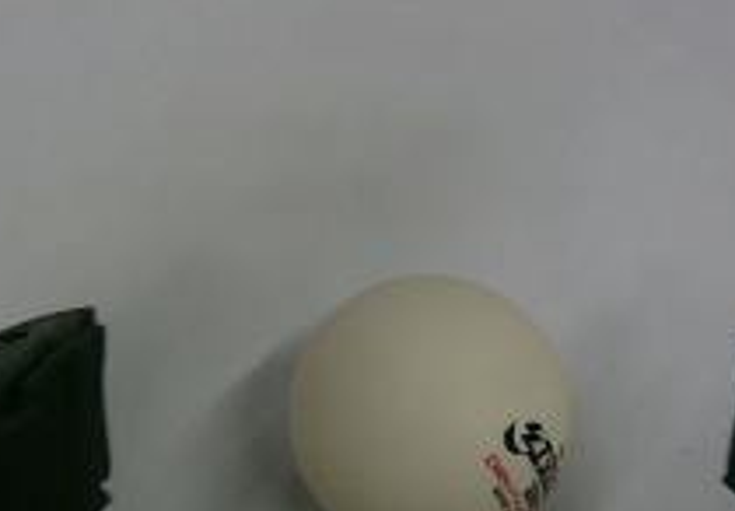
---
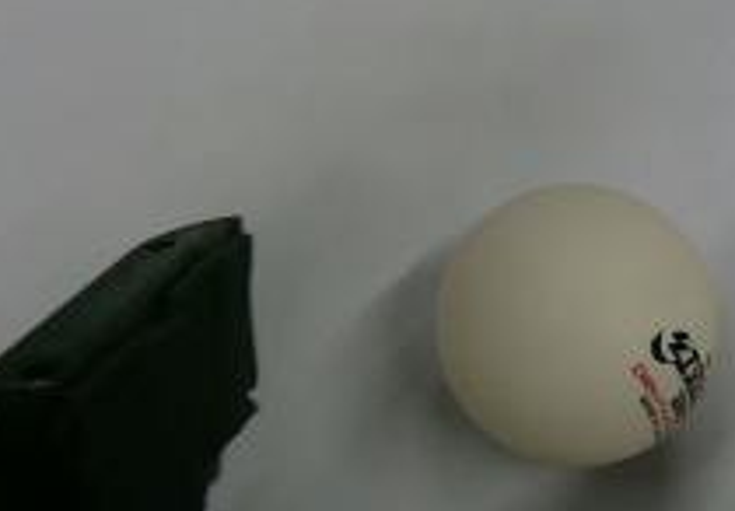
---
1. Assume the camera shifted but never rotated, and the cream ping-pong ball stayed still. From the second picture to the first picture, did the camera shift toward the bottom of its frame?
no
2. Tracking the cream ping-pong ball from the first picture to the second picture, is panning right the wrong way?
no
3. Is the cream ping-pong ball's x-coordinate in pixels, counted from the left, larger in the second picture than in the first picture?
yes
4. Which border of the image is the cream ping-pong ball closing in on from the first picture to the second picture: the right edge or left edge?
right edge
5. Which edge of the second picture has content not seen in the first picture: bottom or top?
bottom
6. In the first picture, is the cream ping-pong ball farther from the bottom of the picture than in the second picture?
no
